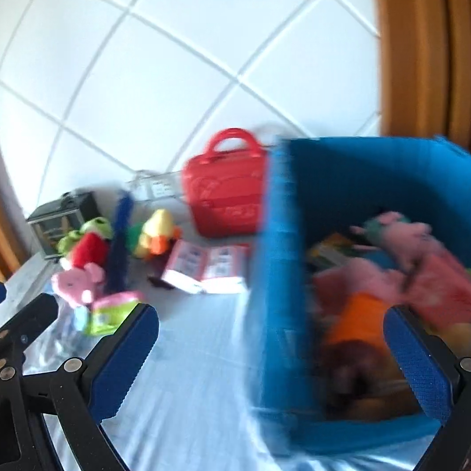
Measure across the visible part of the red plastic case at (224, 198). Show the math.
Actual span ≈ 29.6 cm
Edge pixels: (224, 130), (224, 236)
Span in pixels = 236 − 130 = 106 px
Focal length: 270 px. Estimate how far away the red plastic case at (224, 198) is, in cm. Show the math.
Depth = focal length × actual span ÷ span in pixels = 270 × 29.6 ÷ 106 = 75.4 cm
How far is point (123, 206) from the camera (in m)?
0.701
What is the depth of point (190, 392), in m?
0.404
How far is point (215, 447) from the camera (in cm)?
31.7
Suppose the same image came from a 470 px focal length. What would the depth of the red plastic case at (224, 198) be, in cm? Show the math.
Depth = focal length × actual span ÷ span in pixels = 470 × 29.6 ÷ 106 = 131.2 cm
